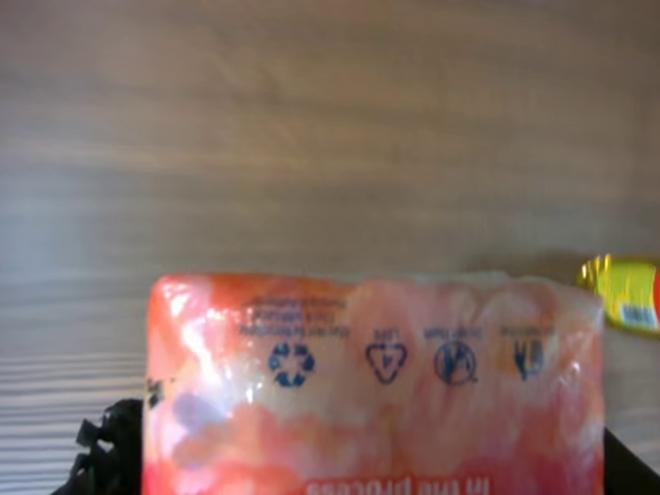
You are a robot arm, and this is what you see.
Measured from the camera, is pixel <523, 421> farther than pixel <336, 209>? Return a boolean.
false
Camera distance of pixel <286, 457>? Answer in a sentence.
It's roughly 6.6 cm from the lens.
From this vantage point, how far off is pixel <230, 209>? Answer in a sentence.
The depth is 31.4 cm.
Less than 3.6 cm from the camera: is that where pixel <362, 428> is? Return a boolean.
false
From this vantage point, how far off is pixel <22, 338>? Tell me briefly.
28.9 cm.
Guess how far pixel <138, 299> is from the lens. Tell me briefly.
Depth: 30.1 cm.
